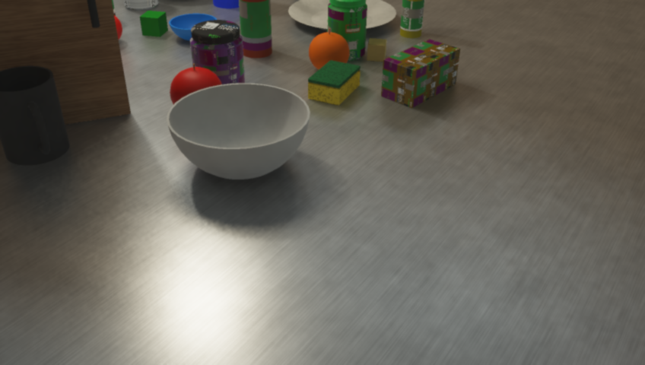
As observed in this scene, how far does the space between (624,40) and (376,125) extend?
0.65 metres

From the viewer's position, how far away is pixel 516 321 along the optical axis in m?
0.66

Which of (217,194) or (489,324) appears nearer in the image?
(489,324)

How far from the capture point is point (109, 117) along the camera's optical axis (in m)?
1.02

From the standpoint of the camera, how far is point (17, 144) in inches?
34.58

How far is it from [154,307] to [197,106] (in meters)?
0.35

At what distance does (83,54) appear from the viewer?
0.95m

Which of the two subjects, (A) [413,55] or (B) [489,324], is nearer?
(B) [489,324]

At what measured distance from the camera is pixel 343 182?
0.87 meters

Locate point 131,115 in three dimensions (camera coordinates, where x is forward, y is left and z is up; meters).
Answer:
(1.025, 0.304, 0.107)

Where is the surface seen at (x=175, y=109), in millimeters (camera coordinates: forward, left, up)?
(882, 201, 100)

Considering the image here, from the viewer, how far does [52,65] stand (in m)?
0.94

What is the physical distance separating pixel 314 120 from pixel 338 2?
0.880ft

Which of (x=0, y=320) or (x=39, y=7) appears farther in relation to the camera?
(x=39, y=7)

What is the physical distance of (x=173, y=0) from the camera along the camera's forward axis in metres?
1.51

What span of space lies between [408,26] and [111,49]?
609 mm

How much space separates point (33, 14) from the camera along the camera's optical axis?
893mm

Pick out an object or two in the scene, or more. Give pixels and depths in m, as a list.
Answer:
- block (376, 49): 1.202 m
- box (420, 72): 1.030 m
- jar (219, 49): 1.032 m
